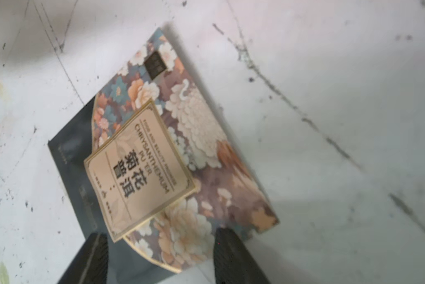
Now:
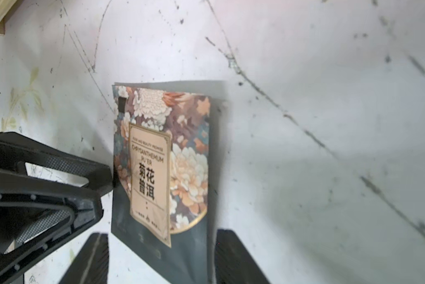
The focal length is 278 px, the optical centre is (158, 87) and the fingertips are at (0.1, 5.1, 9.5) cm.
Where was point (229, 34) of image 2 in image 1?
[243, 23]
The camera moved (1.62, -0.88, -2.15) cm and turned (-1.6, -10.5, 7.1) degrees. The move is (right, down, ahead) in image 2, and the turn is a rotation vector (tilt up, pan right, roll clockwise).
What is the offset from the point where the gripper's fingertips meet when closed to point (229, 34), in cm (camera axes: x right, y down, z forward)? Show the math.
In image 1: (243, 23)
Lens distortion: small
Corrected for the turn = (243, 23) rotated by (1.6, 10.5, -7.1) degrees = (293, -5)
Shift in x = 293 - 229 = 64 px
Pixels from centre = 293 - 158 = 135 px
Depth = (focal length * move right - pixels from centre * move ahead) / shift = (278 * 1.62 - 135 * (-2.15)) / 64 = (450.36 - (-290.25)) / 64 = 740.61 / 64 = 11.6 cm
Right of the camera ≈ 3.0 cm
Down from the camera ≈ -2.0 cm
From the fingertips = (right, down, depth) - fingertips = (3.0, -2.0, 11.6) - (0.1, 5.1, 9.5) = (2.9, -7.1, 2.1) cm
Would closing now pinch that exact spot? no
